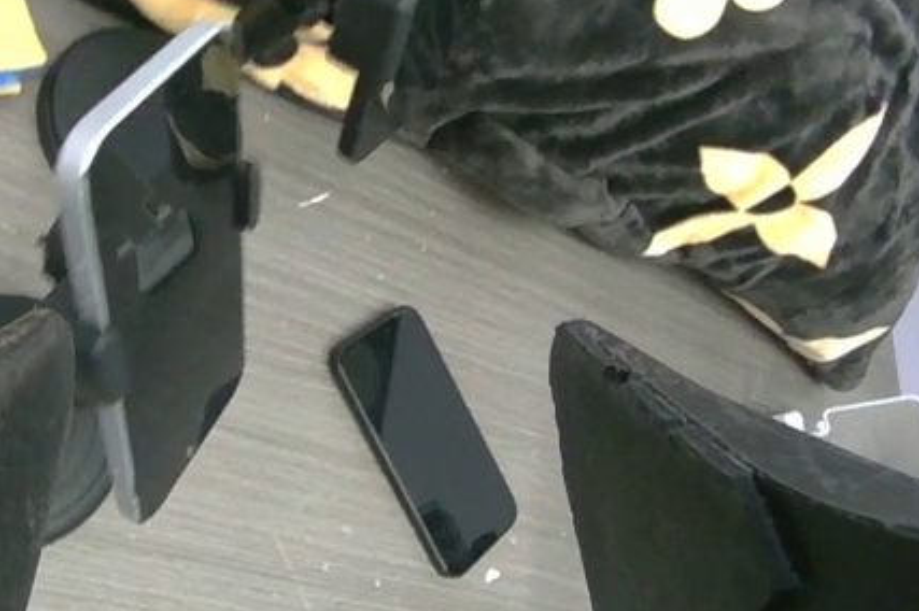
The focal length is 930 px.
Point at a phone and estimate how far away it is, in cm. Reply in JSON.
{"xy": [390, 373], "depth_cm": 53.5}
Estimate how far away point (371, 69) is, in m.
0.32
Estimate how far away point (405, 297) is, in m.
0.57
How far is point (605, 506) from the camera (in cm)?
12.1
